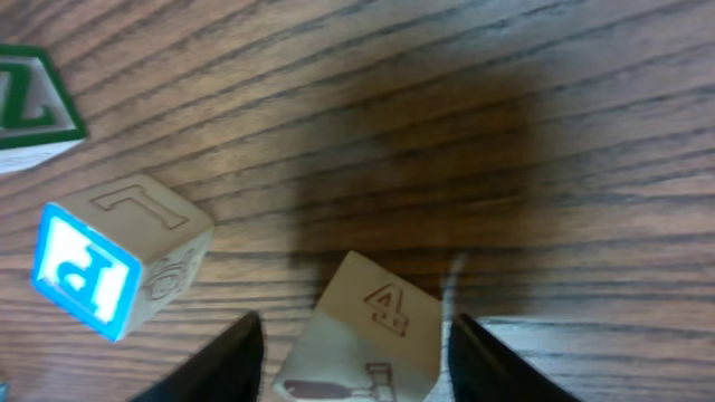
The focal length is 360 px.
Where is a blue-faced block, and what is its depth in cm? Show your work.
Pixel: (125, 236)
Edge pixels: (48, 204), (181, 292)
Apparent size = sqrt((181 - 48)^2 + (292 - 204)^2) = 159 px
Actual size: about 4.3 cm
Depth = focal length * actual size / apparent size = 360 * 4.3 / 159 = 9.7 cm
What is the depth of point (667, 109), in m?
0.076
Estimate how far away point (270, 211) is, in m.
0.108
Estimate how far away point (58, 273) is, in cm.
9.5
